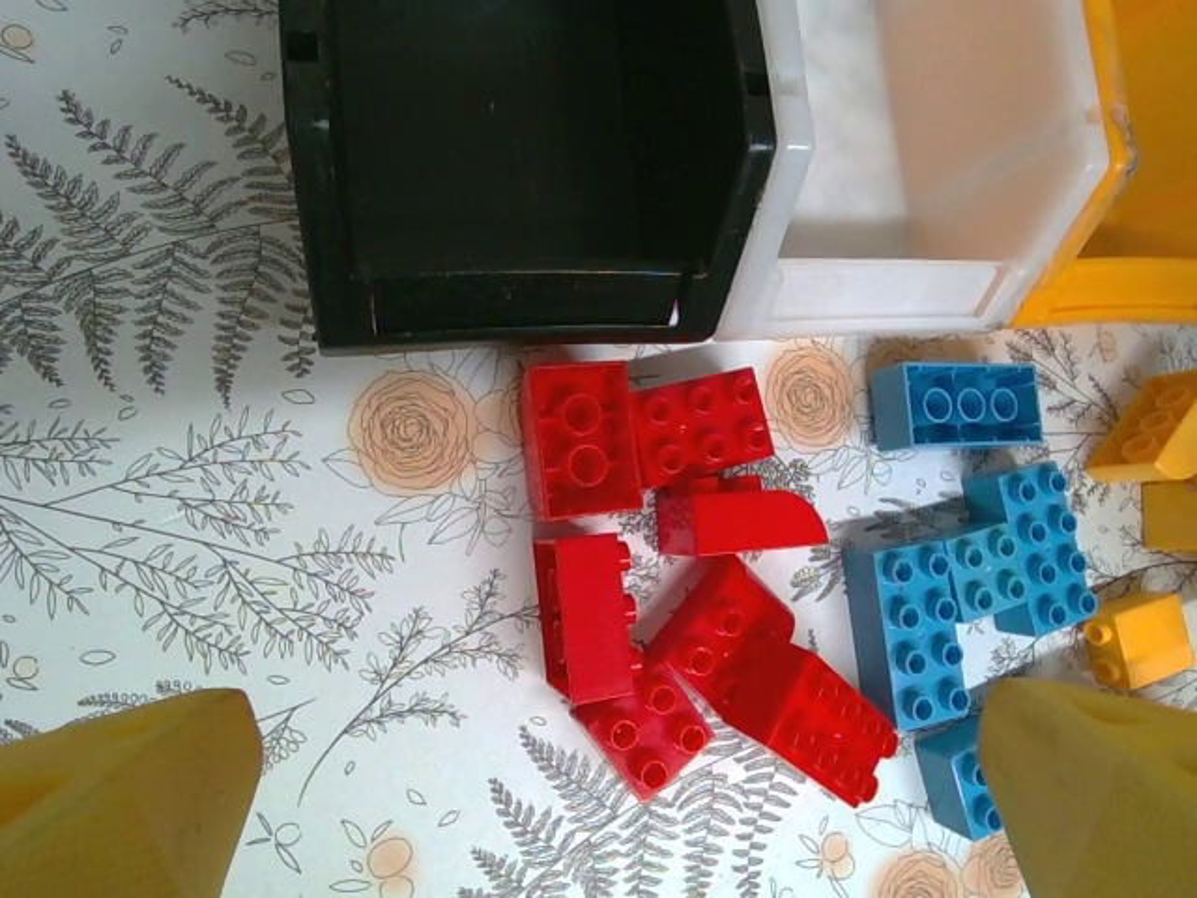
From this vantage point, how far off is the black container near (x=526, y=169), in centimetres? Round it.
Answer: 25 cm.
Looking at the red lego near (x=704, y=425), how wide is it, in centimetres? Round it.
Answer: 3 cm.
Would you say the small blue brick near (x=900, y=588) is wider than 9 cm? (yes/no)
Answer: No.
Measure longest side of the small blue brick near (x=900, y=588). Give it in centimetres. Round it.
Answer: 6 cm.
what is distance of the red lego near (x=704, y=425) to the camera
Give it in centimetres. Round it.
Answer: 24 cm.
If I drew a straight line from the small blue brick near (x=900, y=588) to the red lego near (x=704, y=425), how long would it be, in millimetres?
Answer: 95 mm.
